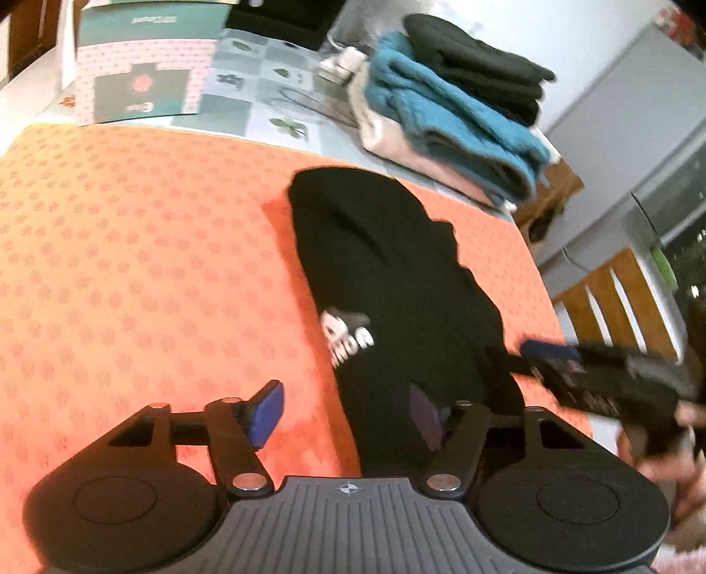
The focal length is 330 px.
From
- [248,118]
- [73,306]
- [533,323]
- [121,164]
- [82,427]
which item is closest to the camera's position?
[82,427]

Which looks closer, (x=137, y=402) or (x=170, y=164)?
(x=137, y=402)

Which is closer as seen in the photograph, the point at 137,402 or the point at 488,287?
the point at 137,402

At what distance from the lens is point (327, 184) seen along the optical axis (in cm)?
26.2

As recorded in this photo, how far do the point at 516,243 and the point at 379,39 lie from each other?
427 mm

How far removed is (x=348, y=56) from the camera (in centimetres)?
50.6

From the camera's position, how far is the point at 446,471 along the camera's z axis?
6.2 centimetres

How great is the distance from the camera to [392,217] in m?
0.271

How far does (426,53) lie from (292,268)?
367 millimetres

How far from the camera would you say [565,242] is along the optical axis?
1079 mm

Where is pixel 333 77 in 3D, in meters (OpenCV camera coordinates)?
(-0.028, -0.453, 0.534)

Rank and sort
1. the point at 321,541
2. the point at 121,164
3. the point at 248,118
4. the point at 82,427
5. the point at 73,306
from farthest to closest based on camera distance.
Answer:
1. the point at 248,118
2. the point at 121,164
3. the point at 73,306
4. the point at 82,427
5. the point at 321,541

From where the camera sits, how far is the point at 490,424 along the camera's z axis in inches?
3.36

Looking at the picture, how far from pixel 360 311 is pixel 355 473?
0.389 ft

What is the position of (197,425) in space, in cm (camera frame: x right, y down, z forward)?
(-4.3, 3.3, 8.3)

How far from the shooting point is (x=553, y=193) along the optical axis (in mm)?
850

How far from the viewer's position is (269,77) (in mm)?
451

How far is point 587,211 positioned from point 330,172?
120.1 centimetres

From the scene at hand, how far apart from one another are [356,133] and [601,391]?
1.534ft

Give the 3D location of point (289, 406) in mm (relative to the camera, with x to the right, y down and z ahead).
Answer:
(-41, 69, 224)

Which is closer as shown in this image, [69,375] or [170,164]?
[69,375]

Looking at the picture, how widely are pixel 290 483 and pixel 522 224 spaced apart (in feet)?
3.515

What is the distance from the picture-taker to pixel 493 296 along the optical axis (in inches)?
15.94
